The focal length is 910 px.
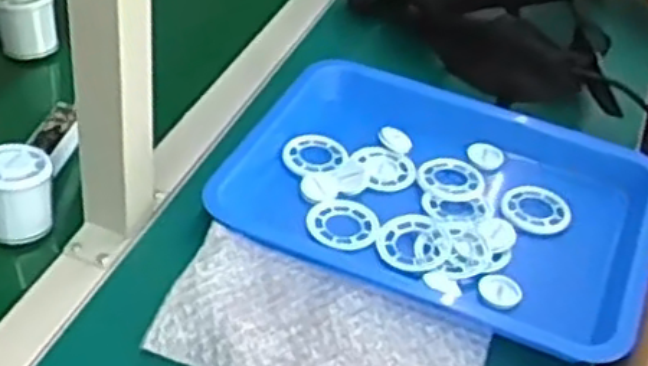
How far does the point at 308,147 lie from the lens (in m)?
0.799

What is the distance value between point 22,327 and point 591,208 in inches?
18.52

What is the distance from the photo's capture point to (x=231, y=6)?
1.424 metres

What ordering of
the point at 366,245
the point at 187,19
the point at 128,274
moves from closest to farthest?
1. the point at 128,274
2. the point at 366,245
3. the point at 187,19

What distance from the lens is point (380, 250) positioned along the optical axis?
72.2 cm

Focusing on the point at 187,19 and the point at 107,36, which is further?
the point at 187,19

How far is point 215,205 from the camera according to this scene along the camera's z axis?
0.704 metres

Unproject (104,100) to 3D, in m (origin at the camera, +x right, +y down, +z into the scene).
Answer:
(-0.149, -0.057, 0.610)

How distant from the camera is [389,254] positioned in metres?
0.719

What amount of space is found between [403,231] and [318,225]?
2.70 inches

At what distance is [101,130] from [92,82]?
39 millimetres

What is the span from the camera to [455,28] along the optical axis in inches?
38.15

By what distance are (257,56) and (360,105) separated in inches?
5.58

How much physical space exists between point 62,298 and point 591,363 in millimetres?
376

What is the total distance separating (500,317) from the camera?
672 mm

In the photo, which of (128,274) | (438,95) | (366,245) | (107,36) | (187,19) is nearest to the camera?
(107,36)

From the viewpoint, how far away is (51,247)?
71.6 centimetres

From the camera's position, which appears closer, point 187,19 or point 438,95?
point 438,95

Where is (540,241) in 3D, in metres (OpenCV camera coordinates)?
(0.175, 0.048, 0.750)

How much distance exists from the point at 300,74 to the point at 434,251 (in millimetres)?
247

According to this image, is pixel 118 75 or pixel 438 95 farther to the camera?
pixel 438 95

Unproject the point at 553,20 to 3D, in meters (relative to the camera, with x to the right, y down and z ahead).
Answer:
(0.244, -0.172, 0.999)

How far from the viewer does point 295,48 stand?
91.1cm
